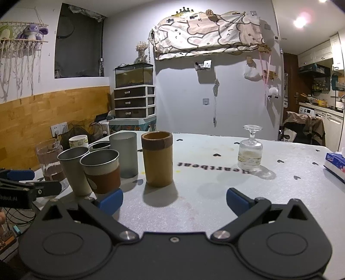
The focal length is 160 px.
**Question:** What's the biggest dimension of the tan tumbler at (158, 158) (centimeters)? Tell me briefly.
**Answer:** It's 13.9 cm long.

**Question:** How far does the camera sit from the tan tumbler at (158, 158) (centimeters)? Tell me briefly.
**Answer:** Depth: 35.5 cm.

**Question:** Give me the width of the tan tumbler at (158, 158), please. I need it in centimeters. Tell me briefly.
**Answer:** Approximately 6.8 cm.

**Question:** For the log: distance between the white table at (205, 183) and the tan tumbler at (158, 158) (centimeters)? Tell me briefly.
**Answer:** About 13.5 cm apart.

